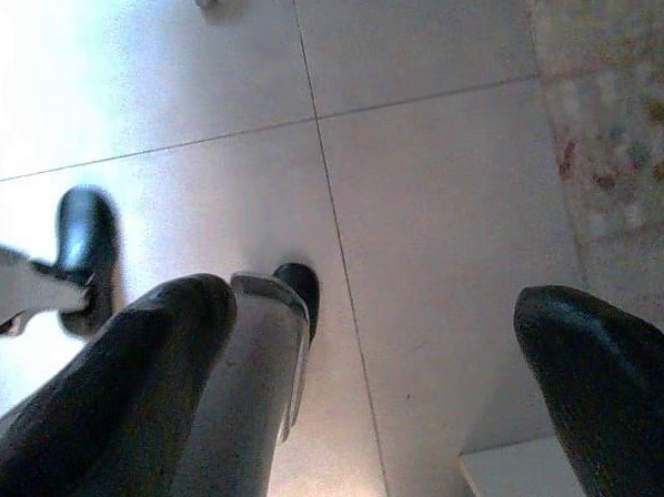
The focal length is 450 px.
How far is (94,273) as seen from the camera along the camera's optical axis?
57.5 centimetres

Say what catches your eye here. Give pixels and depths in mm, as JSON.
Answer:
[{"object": "patterned rug", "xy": [611, 134], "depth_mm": 605}]

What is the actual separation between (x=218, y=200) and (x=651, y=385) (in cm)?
57.7

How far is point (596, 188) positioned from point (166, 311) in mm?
668

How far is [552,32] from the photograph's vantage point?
592 mm

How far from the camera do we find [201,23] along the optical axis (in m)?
0.579

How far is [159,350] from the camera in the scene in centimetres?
6.9

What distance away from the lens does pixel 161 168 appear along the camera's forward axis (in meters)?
0.595

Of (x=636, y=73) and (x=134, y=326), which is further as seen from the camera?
(x=636, y=73)

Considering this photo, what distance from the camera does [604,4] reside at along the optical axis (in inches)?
23.27

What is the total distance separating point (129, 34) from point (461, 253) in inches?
20.59

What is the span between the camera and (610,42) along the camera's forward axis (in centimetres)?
59.6

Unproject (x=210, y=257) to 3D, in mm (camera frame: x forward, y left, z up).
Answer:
(604, 163, -13)

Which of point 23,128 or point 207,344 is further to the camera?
point 23,128

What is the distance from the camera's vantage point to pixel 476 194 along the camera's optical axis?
0.605 meters

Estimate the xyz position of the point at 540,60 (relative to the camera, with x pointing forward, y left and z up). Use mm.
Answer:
(595, -278, 251)

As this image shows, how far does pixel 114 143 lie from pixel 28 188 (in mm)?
132
